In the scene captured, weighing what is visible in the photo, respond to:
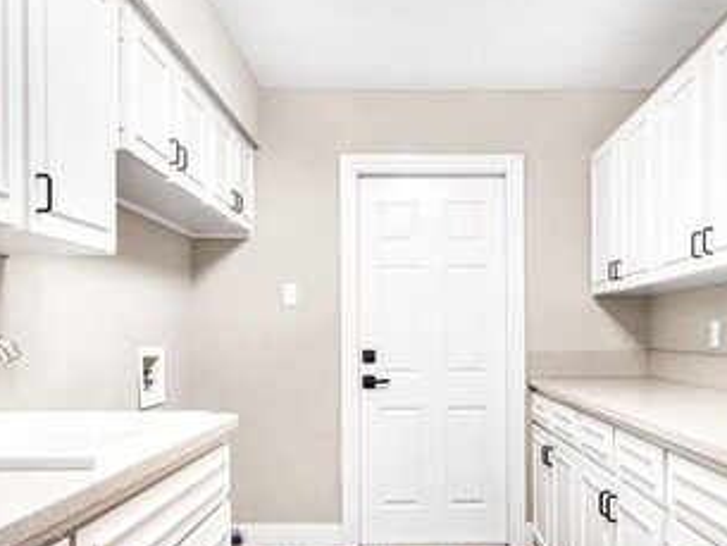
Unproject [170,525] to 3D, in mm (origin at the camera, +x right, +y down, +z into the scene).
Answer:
(-402, 534, 1511)

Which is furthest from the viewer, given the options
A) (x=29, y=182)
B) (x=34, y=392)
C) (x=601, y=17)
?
(x=601, y=17)

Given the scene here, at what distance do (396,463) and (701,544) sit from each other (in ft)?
7.77

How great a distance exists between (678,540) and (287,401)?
244 cm

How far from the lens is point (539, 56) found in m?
3.38

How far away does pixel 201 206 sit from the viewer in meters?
2.96

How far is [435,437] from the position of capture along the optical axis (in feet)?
12.4

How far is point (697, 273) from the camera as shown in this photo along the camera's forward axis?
8.05 ft

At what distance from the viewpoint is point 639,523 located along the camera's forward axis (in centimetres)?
196

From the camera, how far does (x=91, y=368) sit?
2.53 metres

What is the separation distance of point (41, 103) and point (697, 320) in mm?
2723

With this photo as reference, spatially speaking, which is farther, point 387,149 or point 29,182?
point 387,149

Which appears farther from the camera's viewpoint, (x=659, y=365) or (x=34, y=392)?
(x=659, y=365)

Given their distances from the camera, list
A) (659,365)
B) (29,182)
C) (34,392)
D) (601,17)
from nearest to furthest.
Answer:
(29,182)
(34,392)
(601,17)
(659,365)

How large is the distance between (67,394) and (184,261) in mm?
1459

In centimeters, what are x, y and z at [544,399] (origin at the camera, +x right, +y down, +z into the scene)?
(89, 62, 342)

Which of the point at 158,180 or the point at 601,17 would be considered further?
the point at 601,17

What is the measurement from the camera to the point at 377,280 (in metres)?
3.88

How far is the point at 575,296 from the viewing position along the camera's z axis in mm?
3746

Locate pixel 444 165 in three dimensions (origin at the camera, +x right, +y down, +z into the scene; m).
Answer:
(0.44, -0.56, 3.83)

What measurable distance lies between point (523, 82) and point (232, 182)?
1564 mm

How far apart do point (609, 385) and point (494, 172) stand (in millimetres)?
1276

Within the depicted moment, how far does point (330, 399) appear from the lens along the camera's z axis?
380 centimetres
